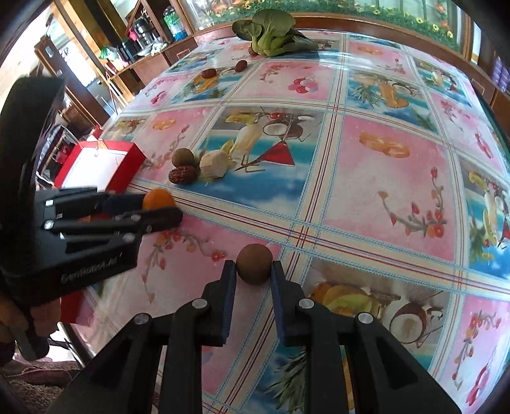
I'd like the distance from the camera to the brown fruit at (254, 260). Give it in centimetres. About 11.6 cm.
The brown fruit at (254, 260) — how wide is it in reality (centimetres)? About 2.2 cm.
